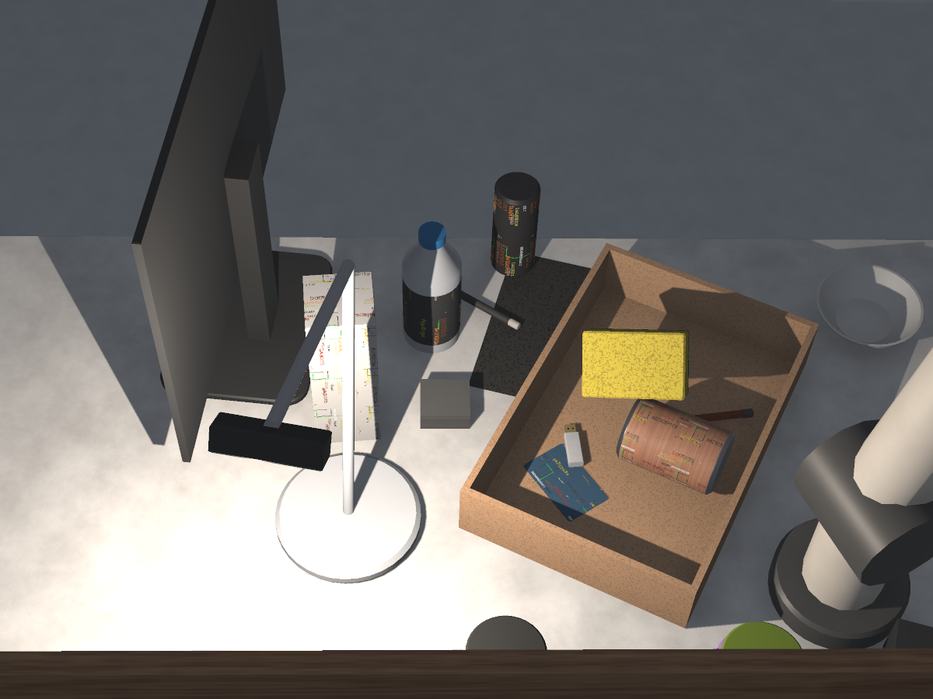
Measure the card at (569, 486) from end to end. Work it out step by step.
True span ≈ 8.3 cm
Opposite edges: (543, 454), (589, 510)
Apparent span = √((589 − 543)² + (510 − 454)²) = 72 px
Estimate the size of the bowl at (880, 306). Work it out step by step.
True span ≈ 12.0 cm
Opposite edges: (818, 306), (922, 306)
Apparent span = 922 − 818 = 104 px
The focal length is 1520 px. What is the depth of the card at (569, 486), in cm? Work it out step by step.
Depth = focal length × true span / apparent span = 1520 × 8.3 / 72 = 175.2 cm
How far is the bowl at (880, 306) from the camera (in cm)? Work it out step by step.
Depth = focal length × true span / apparent span = 1520 × 12.0 / 104 = 175.4 cm
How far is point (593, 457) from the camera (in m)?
1.677
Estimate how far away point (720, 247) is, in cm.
187.0
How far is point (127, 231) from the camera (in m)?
2.874
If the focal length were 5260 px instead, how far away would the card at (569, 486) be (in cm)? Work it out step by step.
Depth = focal length × true span / apparent span = 5260 × 8.3 / 72 = 606.4 cm
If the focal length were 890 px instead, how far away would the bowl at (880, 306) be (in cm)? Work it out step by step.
Depth = focal length × true span / apparent span = 890 × 12.0 / 104 = 102.7 cm
